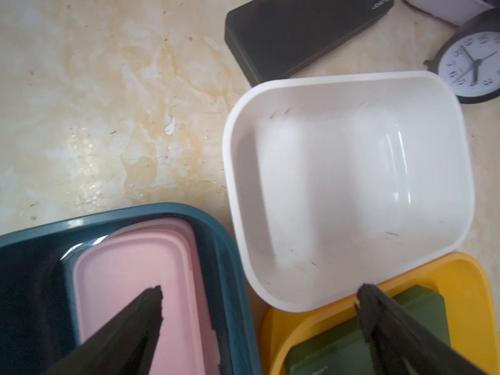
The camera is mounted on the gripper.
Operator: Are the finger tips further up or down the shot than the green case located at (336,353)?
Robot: up
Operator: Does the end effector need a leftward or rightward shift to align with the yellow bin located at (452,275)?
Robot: right
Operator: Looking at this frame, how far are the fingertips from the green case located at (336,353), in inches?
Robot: 6.6
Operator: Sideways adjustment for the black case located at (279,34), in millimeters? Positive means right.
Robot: +19
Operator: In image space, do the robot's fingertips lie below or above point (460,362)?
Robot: above
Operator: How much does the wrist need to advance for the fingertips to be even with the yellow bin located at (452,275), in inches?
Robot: 4.2
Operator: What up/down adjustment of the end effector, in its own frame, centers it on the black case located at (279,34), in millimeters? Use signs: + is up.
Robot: +118
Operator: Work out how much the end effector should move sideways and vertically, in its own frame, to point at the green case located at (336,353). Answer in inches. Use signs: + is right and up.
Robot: +3.0, -5.6
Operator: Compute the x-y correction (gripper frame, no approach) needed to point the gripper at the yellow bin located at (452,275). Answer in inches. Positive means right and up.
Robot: +8.6, -4.1
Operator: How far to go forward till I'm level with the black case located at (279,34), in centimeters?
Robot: 17.8
